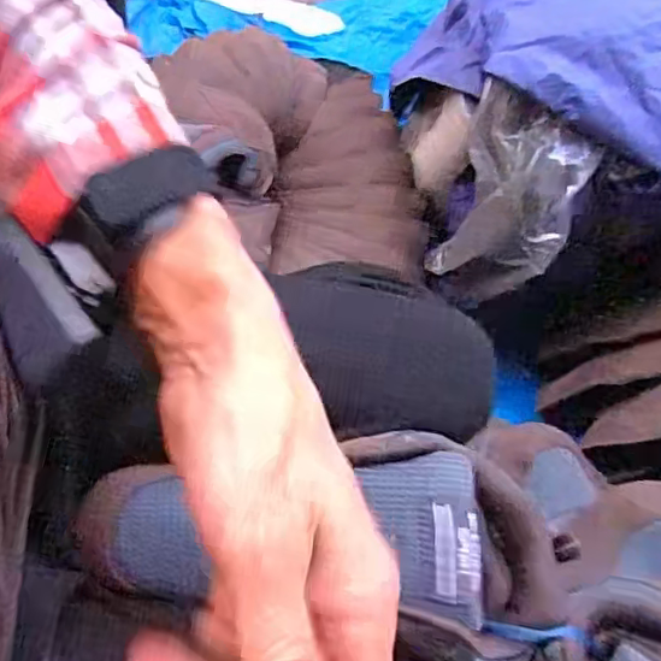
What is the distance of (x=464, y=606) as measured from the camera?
36.7 centimetres

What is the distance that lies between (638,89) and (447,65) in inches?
7.03

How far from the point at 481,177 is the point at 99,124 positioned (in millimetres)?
505

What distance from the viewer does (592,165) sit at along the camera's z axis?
0.64m

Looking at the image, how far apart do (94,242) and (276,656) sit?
0.443 feet

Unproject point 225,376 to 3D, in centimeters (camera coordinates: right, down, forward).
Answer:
(-3.3, 1.3, 20.8)

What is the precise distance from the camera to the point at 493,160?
0.66 meters

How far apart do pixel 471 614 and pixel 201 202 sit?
245 mm

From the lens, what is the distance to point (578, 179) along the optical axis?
25.33 inches

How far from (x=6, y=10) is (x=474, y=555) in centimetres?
31.9

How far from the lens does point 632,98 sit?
62.3 cm

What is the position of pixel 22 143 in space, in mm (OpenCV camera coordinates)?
(-111, -67, 223)

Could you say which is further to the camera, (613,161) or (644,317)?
(644,317)

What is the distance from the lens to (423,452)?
38.2cm

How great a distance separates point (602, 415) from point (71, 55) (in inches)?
28.75

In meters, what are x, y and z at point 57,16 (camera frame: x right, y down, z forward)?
(-0.100, -0.115, 0.223)

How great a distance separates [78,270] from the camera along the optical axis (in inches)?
9.21

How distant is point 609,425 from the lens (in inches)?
32.38

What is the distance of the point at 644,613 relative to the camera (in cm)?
39.1
